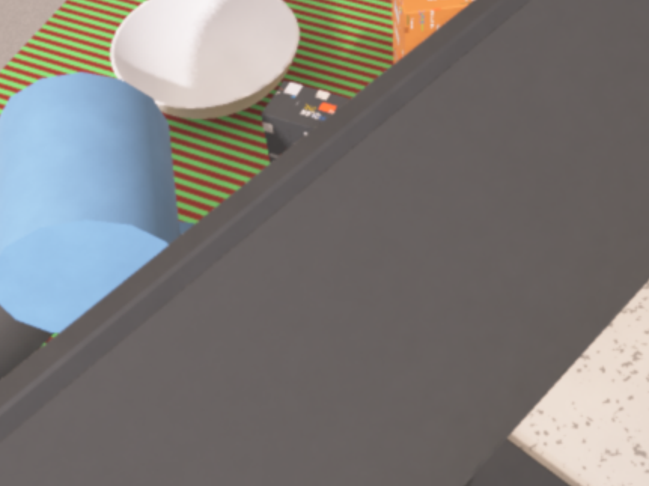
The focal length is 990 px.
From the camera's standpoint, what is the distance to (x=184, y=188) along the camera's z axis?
0.917m

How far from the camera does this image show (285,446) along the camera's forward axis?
0.364 meters

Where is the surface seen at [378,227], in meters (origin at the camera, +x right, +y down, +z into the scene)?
(0.018, -0.005, 0.326)

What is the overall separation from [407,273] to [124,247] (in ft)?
0.713

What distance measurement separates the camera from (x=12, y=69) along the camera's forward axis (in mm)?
1037

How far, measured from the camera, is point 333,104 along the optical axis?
740mm

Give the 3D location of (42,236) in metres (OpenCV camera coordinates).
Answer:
(-0.146, -0.003, 0.513)

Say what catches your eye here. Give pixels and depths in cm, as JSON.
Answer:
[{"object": "bowl", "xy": [207, 47], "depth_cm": 102.7}]

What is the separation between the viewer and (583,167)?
0.448m

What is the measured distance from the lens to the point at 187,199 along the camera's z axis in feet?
2.981

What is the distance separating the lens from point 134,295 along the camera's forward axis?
0.816 ft

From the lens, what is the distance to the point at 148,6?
1005 millimetres
